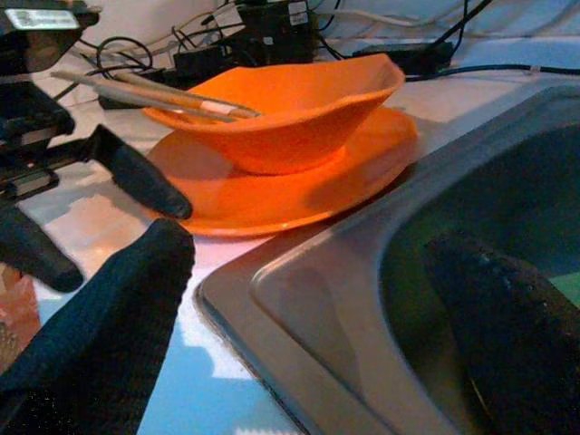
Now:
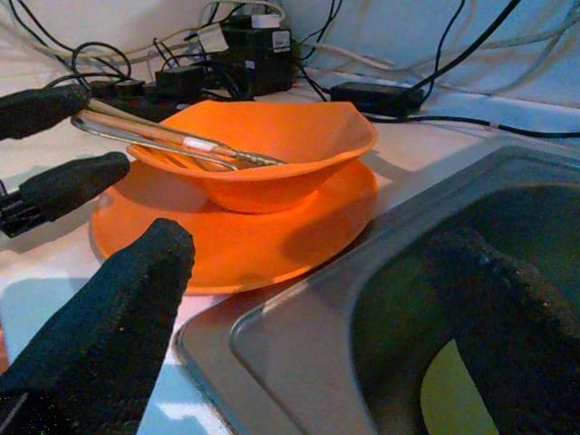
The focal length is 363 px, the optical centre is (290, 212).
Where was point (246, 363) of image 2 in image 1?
[268, 309]
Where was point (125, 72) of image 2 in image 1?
[147, 64]
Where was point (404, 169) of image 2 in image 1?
[435, 121]
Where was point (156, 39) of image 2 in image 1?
[174, 27]
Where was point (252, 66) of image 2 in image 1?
[270, 42]
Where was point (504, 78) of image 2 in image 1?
[545, 14]
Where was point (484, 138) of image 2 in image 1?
[524, 83]
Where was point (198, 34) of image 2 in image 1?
[214, 17]
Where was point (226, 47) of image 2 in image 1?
[242, 26]
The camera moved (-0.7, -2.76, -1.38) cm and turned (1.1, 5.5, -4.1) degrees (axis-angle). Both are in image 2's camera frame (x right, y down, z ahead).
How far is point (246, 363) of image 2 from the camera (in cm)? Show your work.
Match in image 1: (268, 309)
Lens distortion: small
Without the rotation = (268, 309) rotated by (-1.1, -5.5, 4.1) degrees = (225, 315)
Shift in y = 315 − 363 = -48 px
Pixels from centre = 315 − 212 = 103 px
Depth = (focal length × move down − pixels from centre × move ahead) ÷ shift = (363 × (-2.76) − 103 × (-1.38)) ÷ (-48) = (-1001.88 − (-142.14)) ÷ (-48) = -859.74 ÷ (-48) = 17.9 cm
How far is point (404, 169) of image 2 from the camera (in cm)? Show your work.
Match in image 1: (435, 121)
Lens distortion: small
Without the rotation = (435, 121) rotated by (-1.1, -5.5, 4.1) degrees = (401, 140)
Shift in y = 140 − 169 = -29 px
Pixels from centre = 140 − 212 = -72 px
Depth = (focal length × move down − pixels from centre × move ahead) ÷ shift = (363 × (-2.76) − (-72) × (-1.38)) ÷ (-29) = (-1001.88 − 99.36) ÷ (-29) = -1101.24 ÷ (-29) = 38.0 cm
